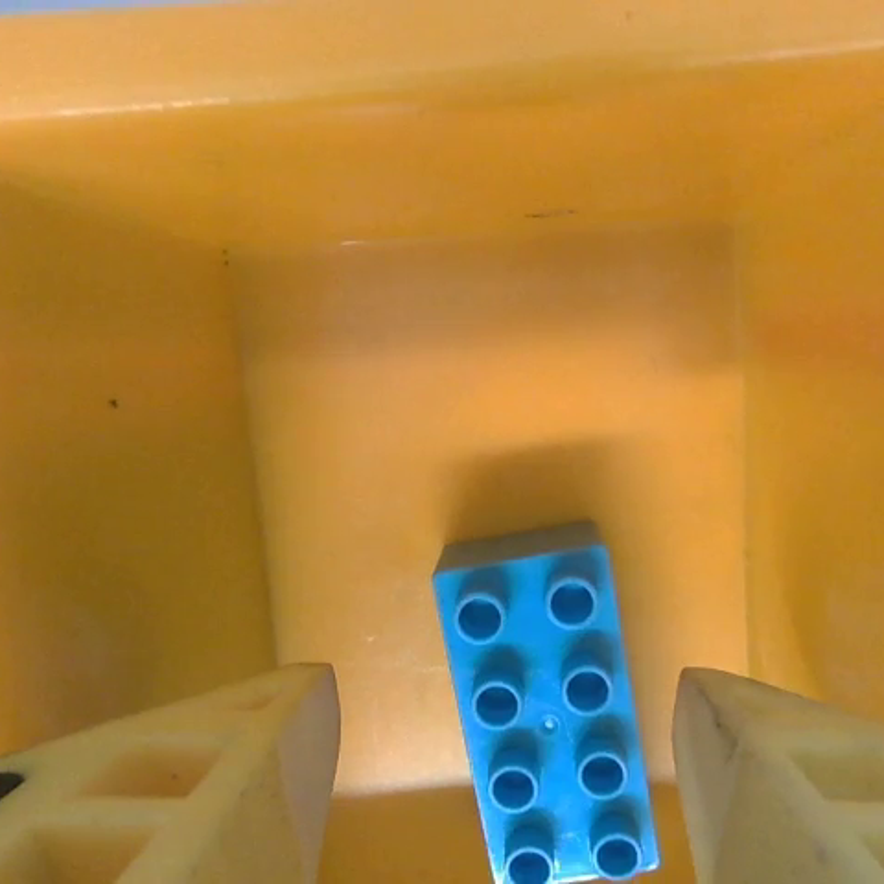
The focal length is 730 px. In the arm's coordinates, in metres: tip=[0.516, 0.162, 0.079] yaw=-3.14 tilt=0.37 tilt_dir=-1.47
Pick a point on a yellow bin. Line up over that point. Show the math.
Yellow bin: at (98, 461)
Spot straight below the gripper: (515, 626)
Error right in the picture ≈ -0.055 m
Error up in the picture ≈ 0.031 m
Picture right, in the arm's axes = (cos(yaw), sin(yaw)) = (cos(-3.14), sin(-3.14)) = (-1.000, -0.002)
Picture up, in the arm's axes = (-sin(yaw), cos(yaw)) = (0.002, -1.000)
Move = error right × picture right + error up × picture up = -0.055 × (-1.000, -0.002) + 0.031 × (0.002, -1.000) = (0.055, -0.031) m
Goal = tip + move = (0.516, 0.162) + (0.055, -0.031) = (0.571, 0.131) m
Distance to move = √(0.055² + (-0.031)²) = 0.063 m
Lined up already (within 0.02 m)? 0.063 ≥ 0.02, so no
